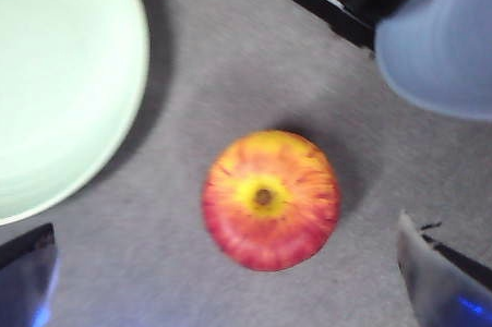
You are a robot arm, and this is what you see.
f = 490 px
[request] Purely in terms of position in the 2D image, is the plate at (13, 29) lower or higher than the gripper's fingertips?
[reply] higher
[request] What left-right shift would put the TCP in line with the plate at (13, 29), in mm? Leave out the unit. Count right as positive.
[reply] -138
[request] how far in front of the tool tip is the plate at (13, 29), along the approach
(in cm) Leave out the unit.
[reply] 20.2
